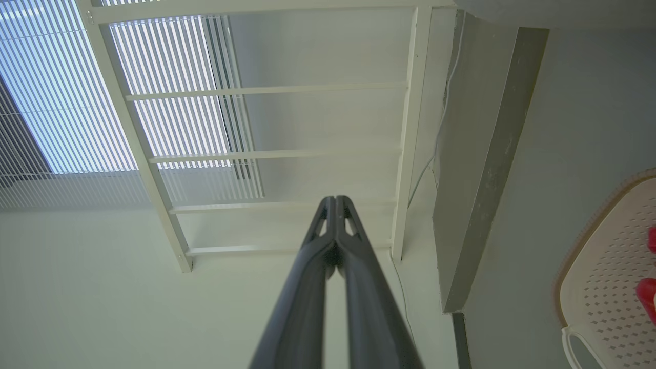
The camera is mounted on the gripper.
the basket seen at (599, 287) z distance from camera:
14 inches.
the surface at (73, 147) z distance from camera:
42 inches.
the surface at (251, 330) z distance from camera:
37 inches.
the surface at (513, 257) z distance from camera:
26 inches.
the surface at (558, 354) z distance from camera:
20 inches.
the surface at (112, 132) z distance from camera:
41 inches.
